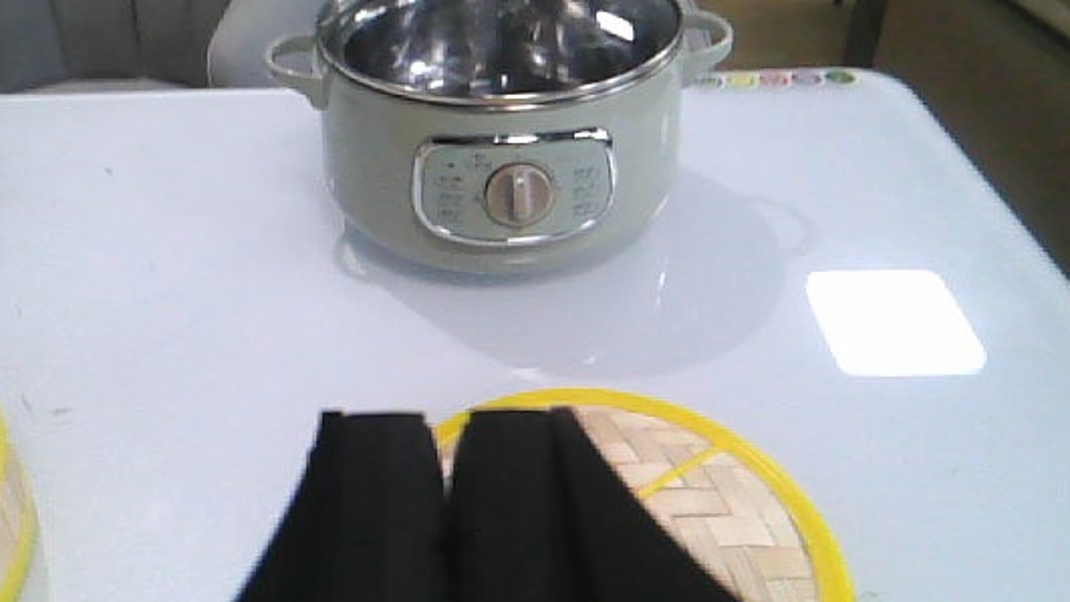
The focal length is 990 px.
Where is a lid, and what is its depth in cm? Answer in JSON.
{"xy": [494, 29], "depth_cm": 60.6}
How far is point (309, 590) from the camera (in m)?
0.08
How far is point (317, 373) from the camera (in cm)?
58.5
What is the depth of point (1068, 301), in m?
0.61
